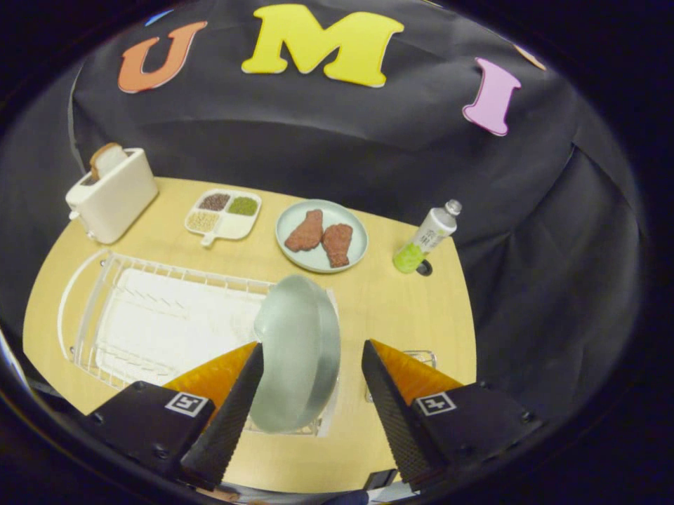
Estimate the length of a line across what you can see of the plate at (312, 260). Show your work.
Physical size ≈ 20.3 cm
Edge pixels: (276, 225), (366, 247)
Size in pixels = √((366 − 276)² + (247 − 225)²) = 93 px
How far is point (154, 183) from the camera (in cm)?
43.2
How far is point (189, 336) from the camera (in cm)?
30.3
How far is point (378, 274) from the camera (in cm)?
46.0
